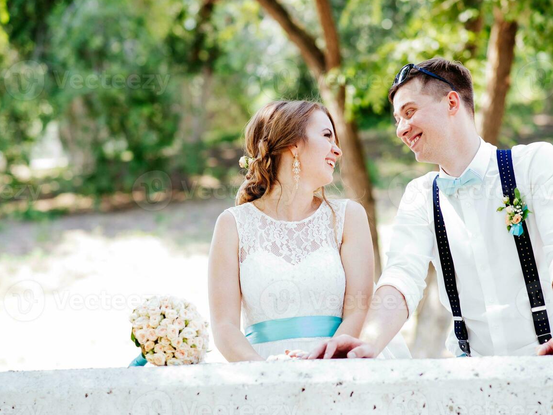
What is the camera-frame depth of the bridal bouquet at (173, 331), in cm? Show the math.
Opposite edges: (130, 332), (208, 332)
True span across the view ≈ 27.1 cm
Apparent span = 208 − 130 = 78 px
Focal length ≈ 630 px
Depth = focal length × true span ÷ apparent span = 630 × 27.1 ÷ 78 = 218.9 cm
